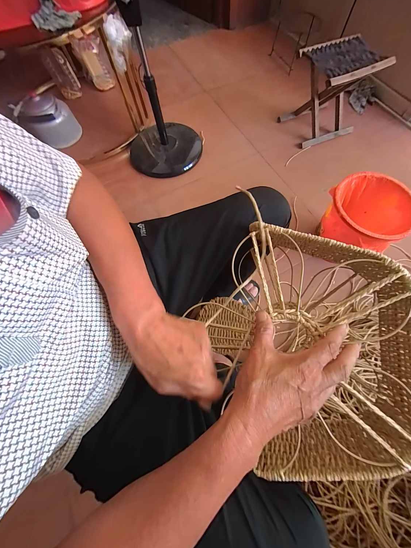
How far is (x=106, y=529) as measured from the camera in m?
0.227

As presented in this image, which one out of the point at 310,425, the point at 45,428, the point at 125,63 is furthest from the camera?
the point at 125,63

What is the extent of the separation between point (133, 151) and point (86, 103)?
0.589 meters

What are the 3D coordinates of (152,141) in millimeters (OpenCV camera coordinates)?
(-276, -719, 1069)

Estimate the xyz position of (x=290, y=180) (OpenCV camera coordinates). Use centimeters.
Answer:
(42.0, -46.9, 96.5)

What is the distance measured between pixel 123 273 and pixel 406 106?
164.3cm

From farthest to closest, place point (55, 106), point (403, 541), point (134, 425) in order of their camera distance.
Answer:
point (55, 106), point (403, 541), point (134, 425)

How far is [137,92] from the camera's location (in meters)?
0.942

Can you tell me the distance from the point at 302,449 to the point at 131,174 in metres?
1.164

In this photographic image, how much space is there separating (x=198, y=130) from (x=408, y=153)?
1065 millimetres

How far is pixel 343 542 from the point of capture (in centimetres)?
52.8

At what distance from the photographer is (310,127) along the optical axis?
1054 mm

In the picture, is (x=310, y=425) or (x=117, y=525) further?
(x=310, y=425)

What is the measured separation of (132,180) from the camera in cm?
102.0

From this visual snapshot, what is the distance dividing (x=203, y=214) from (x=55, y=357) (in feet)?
1.028

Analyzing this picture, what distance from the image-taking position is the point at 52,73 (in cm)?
109.7

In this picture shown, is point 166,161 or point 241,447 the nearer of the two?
point 241,447

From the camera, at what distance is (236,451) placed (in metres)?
0.223

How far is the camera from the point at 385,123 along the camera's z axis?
101.9 centimetres

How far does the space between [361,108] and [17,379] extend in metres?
1.734

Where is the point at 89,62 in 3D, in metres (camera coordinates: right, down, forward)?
(-0.636, -1.179, 1.092)

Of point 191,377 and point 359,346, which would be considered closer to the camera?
point 191,377

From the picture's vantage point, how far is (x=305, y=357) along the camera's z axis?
0.256m
